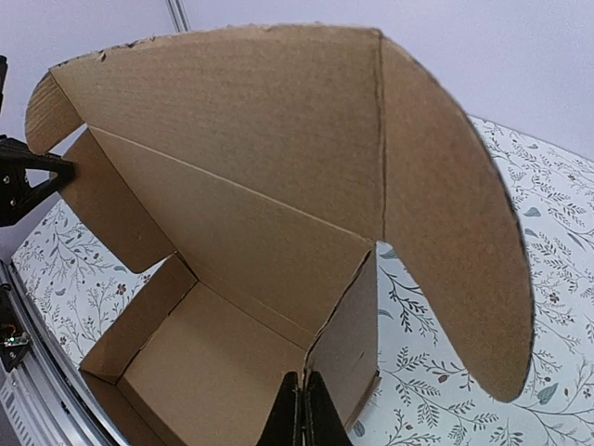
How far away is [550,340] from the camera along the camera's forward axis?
0.264 metres

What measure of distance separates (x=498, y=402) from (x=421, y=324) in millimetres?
125

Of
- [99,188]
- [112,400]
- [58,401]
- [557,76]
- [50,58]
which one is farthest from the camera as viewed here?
[50,58]

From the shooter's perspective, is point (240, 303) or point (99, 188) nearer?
point (99, 188)

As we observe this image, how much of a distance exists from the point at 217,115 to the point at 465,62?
532 millimetres

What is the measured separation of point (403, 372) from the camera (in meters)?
0.285

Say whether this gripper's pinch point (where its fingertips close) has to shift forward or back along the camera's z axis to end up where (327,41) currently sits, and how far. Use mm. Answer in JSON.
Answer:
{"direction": "back", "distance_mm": 35}

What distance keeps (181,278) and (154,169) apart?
0.205m

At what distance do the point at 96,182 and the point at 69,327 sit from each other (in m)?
0.282

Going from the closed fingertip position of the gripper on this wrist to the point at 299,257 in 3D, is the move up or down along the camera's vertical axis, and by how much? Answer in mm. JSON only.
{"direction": "up", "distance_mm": 35}

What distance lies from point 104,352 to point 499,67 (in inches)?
27.84

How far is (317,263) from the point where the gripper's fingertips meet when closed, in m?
0.061

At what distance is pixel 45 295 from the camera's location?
41.0 cm

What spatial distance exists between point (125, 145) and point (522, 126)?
0.614m

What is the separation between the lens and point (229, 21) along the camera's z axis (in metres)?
0.647

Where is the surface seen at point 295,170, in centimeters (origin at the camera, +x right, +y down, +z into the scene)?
(-0.1, -1.6, 9.9)

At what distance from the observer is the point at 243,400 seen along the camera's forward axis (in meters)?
0.278

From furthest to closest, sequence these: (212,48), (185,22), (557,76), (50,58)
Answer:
(185,22) → (50,58) → (557,76) → (212,48)

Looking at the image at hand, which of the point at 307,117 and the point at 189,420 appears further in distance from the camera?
the point at 189,420

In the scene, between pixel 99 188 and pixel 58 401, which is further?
pixel 58 401

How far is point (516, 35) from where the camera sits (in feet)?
1.182

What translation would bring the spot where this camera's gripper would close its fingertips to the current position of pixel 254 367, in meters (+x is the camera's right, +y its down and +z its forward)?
(-0.046, 0.096, 0.204)

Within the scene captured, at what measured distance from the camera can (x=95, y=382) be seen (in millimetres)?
271

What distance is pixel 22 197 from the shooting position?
19.1 centimetres

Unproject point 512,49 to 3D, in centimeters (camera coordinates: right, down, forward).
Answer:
(34.9, -27.9, 38.1)

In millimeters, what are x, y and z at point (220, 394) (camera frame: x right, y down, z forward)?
(-80, 177, 285)

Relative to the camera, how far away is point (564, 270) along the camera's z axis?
1.012 ft
